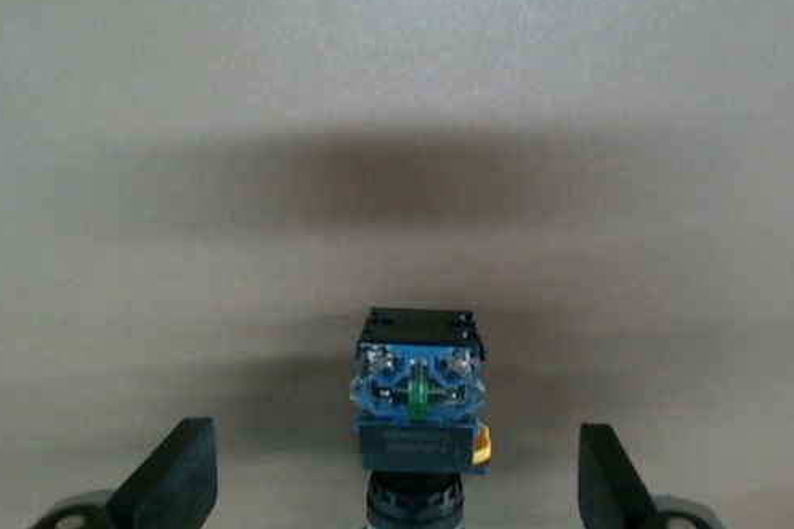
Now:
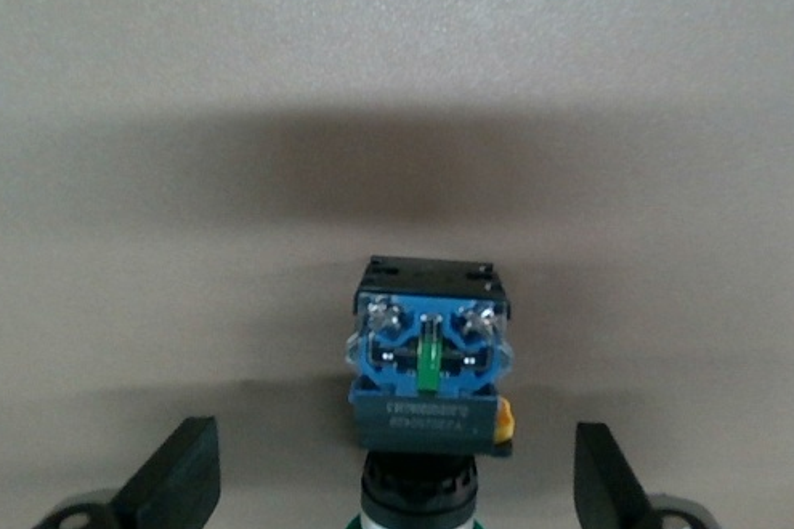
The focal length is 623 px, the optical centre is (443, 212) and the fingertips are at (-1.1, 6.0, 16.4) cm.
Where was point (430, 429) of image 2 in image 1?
[420, 453]
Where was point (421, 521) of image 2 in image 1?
out of view
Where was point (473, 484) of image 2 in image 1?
[459, 497]
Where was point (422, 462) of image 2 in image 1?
[415, 479]
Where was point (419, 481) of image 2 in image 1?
[413, 495]
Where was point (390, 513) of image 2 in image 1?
[390, 523]
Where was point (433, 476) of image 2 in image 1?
[425, 491]
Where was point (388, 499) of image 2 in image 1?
[388, 511]
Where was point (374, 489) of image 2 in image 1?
[376, 503]
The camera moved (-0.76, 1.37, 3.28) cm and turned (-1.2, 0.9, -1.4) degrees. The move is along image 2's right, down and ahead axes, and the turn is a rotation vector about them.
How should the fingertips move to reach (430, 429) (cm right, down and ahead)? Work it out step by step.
Match in image 1: (420, 453)
Lens distortion: small
Without the rotation = (420, 453) rotated by (1.2, -0.9, 1.4) degrees = (405, 438)
Disparity in x = 405 - 430 = -25 px
Pixels from centre = 405 - 443 = -38 px
Depth = (focal length * move right - pixels from centre * move ahead) / disparity = (623 * (-0.76) - (-38) * 3.28) / (-25) = (-473.48 - (-124.64)) / (-25) = -348.84 / (-25) = 14.0 cm
Right of the camera = (x - centre x) * depth / focal length = (430 - 443) * 14.0 / 623 = -0.3 cm
Down from the camera = (y - centre y) * depth / focal length = (429 - 212) * 14.0 / 623 = 4.9 cm
From the fingertips = (right, down, depth) - fingertips = (-0.3, 4.9, 14.0) - (-1.1, 6.0, 16.4) = (0.8, -1.1, -2.4) cm
Between the fingers? maybe
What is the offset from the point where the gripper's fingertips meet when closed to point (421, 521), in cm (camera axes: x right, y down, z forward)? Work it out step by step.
Match in image 1: out of view, so can't triangulate
Estimated depth: about 14.5 cm
Right of the camera = (x - centre x) * depth / focal length = (421 - 443) * 14.5 / 623 = -0.5 cm
Down from the camera = (y - centre y) * depth / focal length = (521 - 212) * 14.5 / 623 = 7.2 cm
From the fingertips = (right, down, depth) - fingertips = (-0.5, 7.2, 14.5) - (-1.1, 6.0, 16.4) = (0.6, 1.2, -1.9) cm
Between the fingers? maybe
